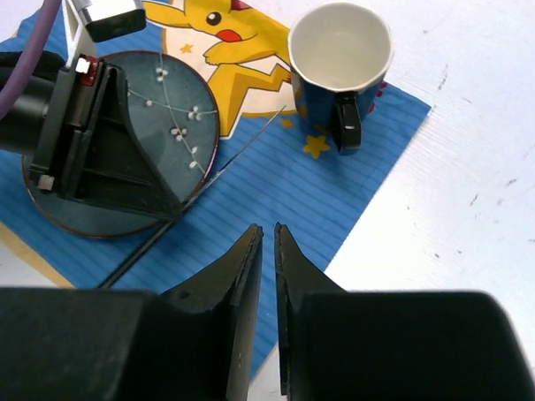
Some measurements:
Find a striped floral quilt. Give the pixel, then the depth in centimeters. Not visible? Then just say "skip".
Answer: skip
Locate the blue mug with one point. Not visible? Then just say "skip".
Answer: (340, 51)
